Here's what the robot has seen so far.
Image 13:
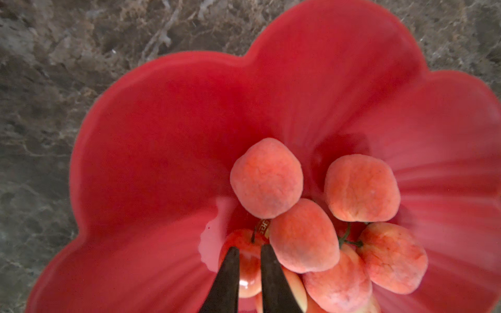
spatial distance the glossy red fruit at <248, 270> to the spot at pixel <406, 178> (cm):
12.3
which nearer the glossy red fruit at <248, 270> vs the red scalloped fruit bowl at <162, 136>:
red scalloped fruit bowl
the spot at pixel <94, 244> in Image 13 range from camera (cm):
7.2
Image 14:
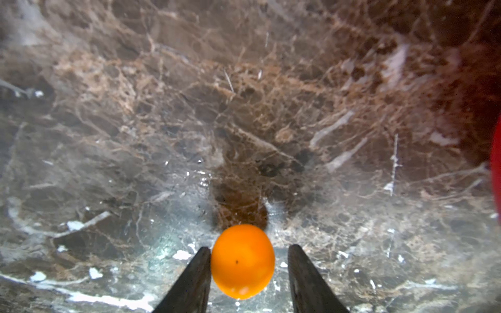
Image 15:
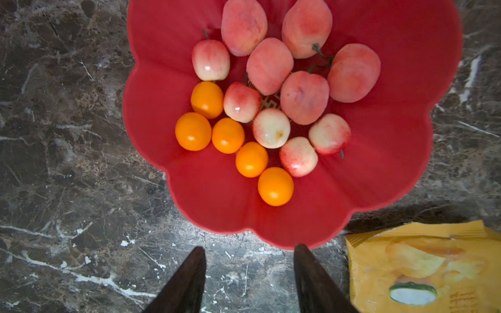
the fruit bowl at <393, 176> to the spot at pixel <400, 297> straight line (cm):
12.9
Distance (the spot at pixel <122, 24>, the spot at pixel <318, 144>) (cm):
23.9
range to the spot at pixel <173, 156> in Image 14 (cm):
8.9
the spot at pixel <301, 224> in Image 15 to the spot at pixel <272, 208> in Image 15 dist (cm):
2.9
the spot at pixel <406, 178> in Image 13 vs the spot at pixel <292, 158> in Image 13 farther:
spot at pixel <406, 178> in Image 13
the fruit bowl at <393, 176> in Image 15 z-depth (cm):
14.2
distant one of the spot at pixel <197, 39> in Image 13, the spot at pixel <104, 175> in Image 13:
spot at pixel <197, 39> in Image 13
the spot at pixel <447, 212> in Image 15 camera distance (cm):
18.3
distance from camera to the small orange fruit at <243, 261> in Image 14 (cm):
8.3
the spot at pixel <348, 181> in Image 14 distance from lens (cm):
9.6
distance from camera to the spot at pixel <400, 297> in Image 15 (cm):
17.8
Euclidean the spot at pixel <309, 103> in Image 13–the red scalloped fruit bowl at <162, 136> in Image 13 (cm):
7.7
